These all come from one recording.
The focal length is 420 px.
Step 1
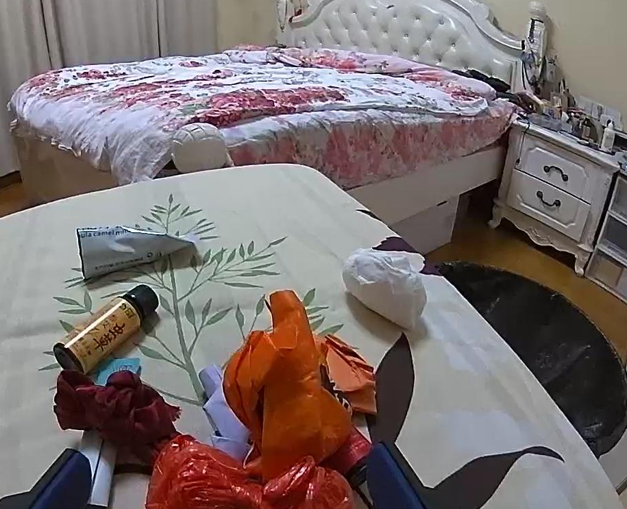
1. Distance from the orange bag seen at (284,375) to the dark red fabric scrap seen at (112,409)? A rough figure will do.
76 mm
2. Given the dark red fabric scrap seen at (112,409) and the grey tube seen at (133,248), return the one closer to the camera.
The dark red fabric scrap
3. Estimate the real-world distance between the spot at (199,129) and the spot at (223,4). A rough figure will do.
3094 mm
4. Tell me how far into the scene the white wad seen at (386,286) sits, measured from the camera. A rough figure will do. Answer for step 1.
250 mm
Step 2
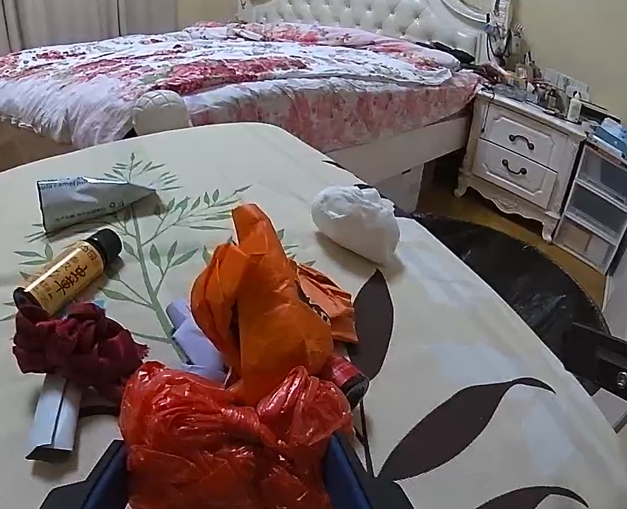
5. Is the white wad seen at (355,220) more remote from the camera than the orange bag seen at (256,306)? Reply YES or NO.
YES
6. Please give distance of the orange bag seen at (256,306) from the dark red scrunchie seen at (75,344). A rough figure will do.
73 mm
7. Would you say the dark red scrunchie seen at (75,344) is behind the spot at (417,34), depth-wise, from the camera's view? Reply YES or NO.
NO
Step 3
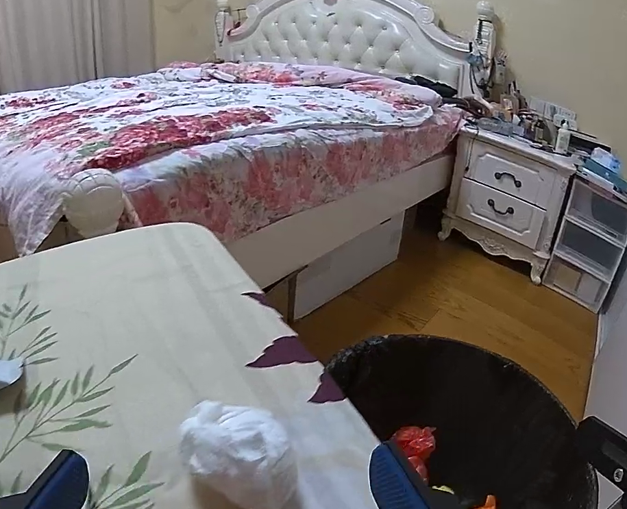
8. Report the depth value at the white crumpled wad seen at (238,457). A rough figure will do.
149 mm
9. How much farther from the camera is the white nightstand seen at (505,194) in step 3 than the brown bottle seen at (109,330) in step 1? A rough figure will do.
1489 mm
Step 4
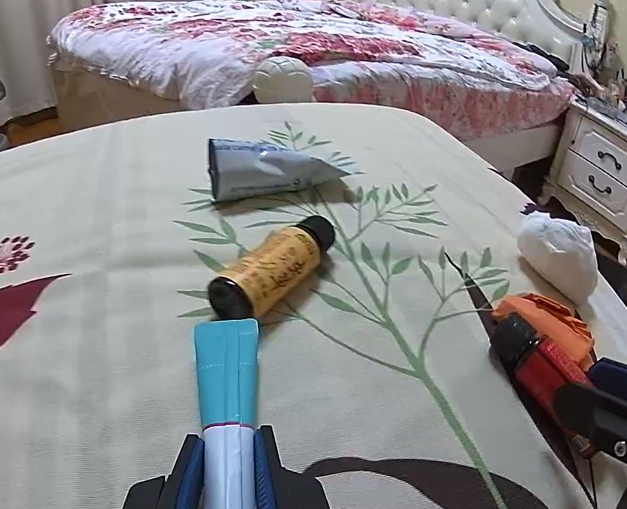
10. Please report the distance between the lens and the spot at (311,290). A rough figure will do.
193 mm
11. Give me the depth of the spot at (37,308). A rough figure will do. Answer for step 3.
271 mm
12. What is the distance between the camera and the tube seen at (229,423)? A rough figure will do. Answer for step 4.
112 mm
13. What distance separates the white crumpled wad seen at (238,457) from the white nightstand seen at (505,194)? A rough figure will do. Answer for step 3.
1813 mm
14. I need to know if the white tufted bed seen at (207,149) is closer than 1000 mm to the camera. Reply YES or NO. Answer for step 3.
YES
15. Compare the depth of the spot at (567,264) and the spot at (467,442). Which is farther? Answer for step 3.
The spot at (567,264)
